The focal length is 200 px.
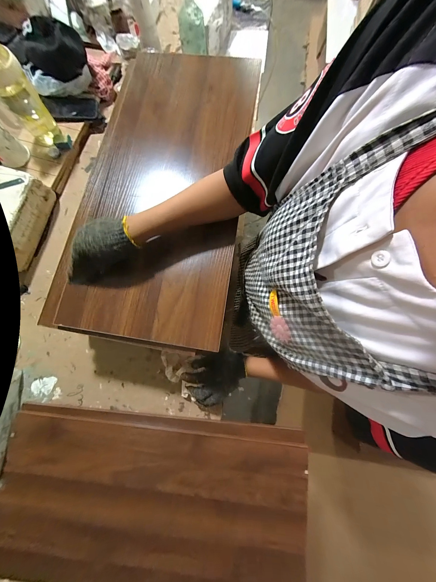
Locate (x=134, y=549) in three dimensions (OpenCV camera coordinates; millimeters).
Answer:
(-179, 554, 439)

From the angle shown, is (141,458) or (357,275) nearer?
(357,275)

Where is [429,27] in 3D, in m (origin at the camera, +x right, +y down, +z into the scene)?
(0.138, -0.172, 0.134)

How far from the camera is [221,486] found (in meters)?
0.470

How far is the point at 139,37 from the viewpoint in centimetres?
73.2

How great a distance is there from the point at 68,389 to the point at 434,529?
2.351 meters

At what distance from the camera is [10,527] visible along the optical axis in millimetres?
461

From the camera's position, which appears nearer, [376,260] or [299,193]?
[376,260]

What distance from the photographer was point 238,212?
1.275 feet

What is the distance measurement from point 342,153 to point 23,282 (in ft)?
2.657

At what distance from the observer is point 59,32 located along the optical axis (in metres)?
0.628

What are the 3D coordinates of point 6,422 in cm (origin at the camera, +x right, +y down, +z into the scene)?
(-51.5, 31.9, 50.0)

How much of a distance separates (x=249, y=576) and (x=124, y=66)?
61.46 inches

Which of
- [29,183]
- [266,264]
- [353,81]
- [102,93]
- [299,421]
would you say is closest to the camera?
[353,81]

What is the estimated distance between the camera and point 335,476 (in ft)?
4.881

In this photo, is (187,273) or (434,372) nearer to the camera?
(434,372)

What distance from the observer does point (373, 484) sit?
1482 millimetres

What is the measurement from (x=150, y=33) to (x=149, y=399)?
4.101ft

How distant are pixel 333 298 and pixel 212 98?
0.578m

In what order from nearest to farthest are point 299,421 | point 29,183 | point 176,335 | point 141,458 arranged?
point 176,335 < point 141,458 < point 29,183 < point 299,421

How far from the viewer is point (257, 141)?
1.029 ft

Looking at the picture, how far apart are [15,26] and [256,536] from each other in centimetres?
182.2

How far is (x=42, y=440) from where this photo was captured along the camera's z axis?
49.4 cm
